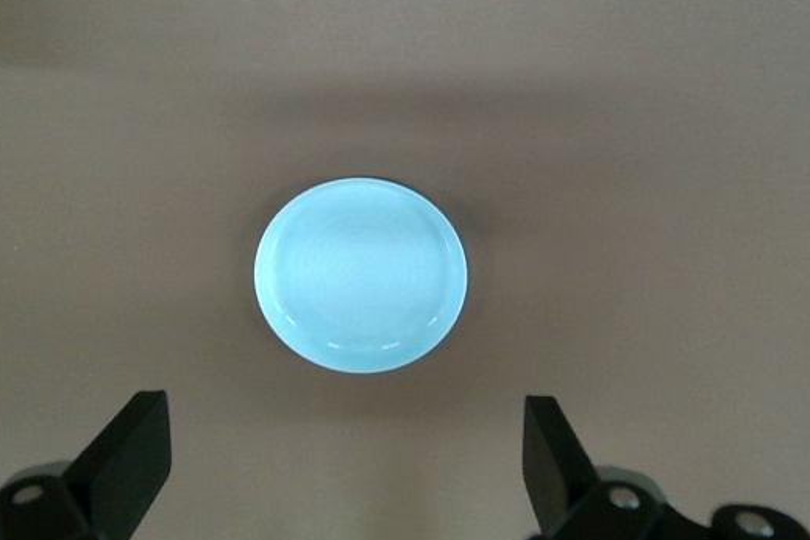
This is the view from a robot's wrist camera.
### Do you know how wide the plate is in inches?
7.3

